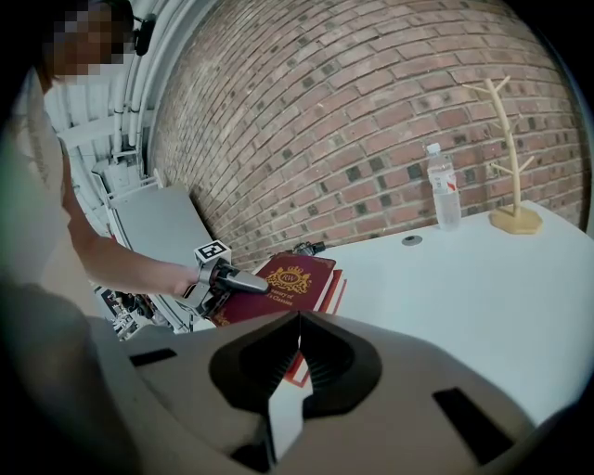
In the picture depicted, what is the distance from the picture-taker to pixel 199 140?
63.4cm

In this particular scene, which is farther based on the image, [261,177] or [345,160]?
[261,177]

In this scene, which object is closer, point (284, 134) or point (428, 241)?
point (428, 241)

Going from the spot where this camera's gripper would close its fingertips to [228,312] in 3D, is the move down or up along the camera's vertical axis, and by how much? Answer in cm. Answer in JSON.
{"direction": "down", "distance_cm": 6.9}

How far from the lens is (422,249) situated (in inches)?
11.24

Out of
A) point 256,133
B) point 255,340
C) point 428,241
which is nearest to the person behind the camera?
point 255,340

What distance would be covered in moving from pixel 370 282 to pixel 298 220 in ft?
1.280

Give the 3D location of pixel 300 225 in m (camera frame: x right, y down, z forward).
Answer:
(0.002, -0.071, 0.603)

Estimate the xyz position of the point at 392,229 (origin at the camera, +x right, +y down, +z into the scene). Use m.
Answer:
(0.316, -0.044, 0.429)

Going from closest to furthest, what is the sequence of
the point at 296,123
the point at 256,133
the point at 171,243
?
the point at 296,123 < the point at 256,133 < the point at 171,243

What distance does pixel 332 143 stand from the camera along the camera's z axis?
1.275ft

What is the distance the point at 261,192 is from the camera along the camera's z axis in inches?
24.11

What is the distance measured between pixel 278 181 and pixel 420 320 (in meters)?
0.600

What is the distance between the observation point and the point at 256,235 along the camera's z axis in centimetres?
76.9

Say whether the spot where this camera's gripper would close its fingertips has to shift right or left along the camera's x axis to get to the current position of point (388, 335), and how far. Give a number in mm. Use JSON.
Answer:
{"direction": "right", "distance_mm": 54}

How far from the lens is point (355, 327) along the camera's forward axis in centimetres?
7.4

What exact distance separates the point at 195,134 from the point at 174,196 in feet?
1.412

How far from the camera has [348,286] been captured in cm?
32.0

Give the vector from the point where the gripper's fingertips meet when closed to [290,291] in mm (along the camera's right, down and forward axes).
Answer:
(-9, 36, 138)

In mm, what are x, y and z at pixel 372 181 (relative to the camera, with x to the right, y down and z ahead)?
(229, -192, 392)

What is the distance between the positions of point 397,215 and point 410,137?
0.790 ft

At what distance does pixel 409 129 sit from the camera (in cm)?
26.8

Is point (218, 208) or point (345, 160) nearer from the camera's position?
point (345, 160)

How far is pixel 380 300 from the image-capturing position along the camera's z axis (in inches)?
9.31

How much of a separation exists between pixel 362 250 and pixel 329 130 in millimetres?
400

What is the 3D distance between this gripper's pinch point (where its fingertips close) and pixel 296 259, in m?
0.203

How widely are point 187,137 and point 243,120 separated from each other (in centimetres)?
57.9
